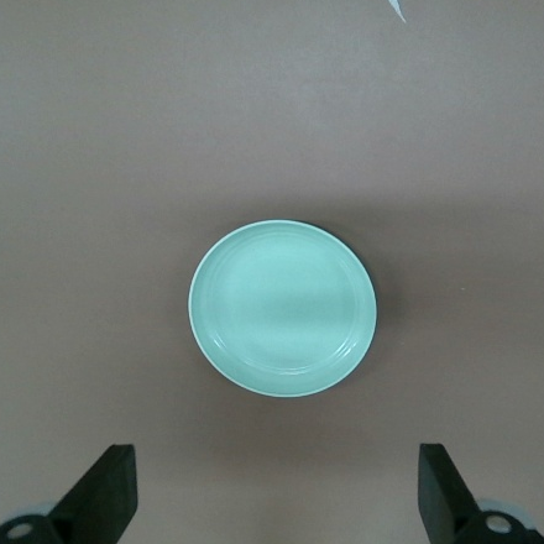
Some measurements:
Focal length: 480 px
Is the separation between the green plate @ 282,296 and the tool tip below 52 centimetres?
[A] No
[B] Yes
B
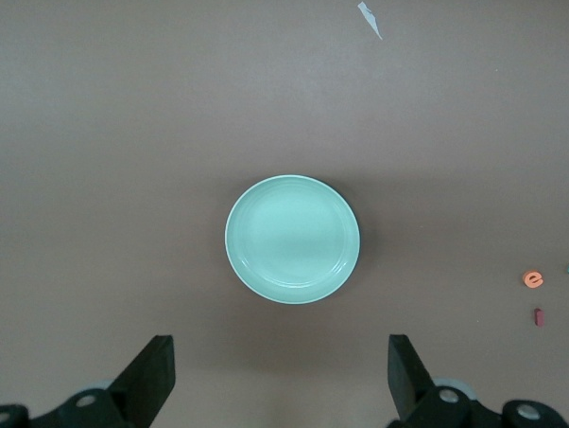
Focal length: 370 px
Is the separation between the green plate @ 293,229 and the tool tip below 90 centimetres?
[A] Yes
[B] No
A
